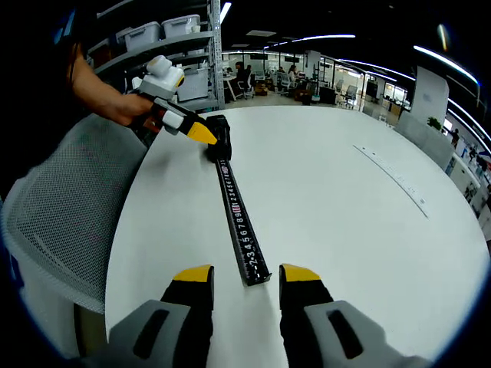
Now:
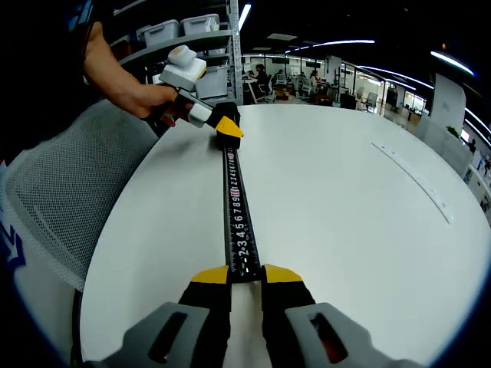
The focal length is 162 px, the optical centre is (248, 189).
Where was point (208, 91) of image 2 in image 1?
[188, 94]
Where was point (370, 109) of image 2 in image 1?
[349, 101]
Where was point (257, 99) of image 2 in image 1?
[236, 96]
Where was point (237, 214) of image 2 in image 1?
[242, 229]
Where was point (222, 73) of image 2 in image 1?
[203, 75]
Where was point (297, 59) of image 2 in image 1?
[275, 54]
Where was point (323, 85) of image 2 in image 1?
[302, 80]
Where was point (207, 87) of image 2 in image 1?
[187, 89]
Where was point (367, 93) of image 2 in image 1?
[347, 85]
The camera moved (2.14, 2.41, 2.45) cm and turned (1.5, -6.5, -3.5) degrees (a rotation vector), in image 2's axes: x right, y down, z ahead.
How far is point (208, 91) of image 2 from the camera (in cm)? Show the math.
Match in image 1: (188, 94)
Lens distortion: too large to triangulate
Depth: about 110.0 cm
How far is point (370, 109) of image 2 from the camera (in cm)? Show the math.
Match in image 1: (349, 101)
Lens distortion: too large to triangulate
Depth: about 375.5 cm
